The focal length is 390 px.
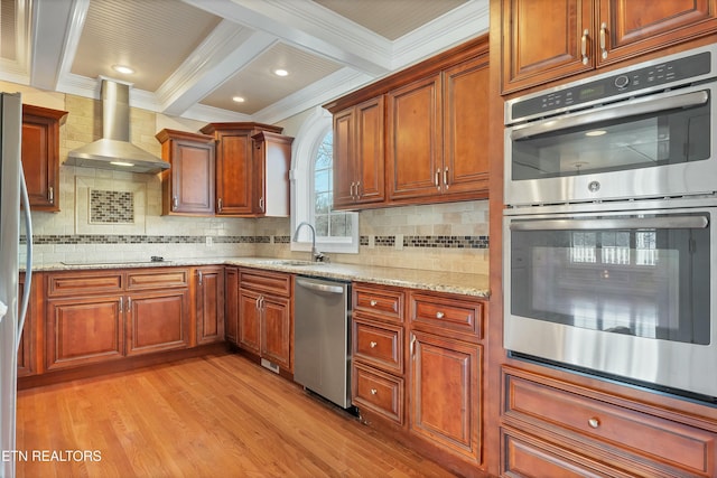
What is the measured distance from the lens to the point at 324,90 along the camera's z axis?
388 centimetres

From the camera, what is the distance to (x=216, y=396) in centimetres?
289

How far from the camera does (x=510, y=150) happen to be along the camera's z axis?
1.72 meters

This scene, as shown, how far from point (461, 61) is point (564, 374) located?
176 cm

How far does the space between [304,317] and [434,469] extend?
133 cm

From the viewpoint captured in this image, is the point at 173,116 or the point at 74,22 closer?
the point at 74,22

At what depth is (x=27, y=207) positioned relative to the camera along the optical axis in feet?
5.36

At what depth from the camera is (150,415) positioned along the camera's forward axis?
259 cm

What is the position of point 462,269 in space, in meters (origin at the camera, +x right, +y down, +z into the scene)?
(0.71, 0.21, 2.67)

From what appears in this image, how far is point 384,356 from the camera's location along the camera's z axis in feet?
7.51

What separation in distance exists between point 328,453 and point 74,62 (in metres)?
3.86

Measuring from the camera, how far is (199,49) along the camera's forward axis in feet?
10.5

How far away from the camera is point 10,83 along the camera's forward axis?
3.53 meters

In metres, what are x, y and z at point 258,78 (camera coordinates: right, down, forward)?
(-0.97, -1.54, 3.76)

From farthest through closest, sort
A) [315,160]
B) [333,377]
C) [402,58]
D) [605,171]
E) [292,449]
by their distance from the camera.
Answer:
[315,160] > [402,58] > [333,377] > [292,449] > [605,171]

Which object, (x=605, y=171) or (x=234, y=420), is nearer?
(x=605, y=171)

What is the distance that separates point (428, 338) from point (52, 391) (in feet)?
9.83

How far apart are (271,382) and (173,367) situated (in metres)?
1.08

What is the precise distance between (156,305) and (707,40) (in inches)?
159

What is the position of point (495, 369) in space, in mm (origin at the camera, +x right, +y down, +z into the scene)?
(622, 594, 1766)

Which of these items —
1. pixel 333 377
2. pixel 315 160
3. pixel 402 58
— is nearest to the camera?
pixel 333 377

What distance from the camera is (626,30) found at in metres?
1.40

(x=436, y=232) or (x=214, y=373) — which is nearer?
(x=436, y=232)
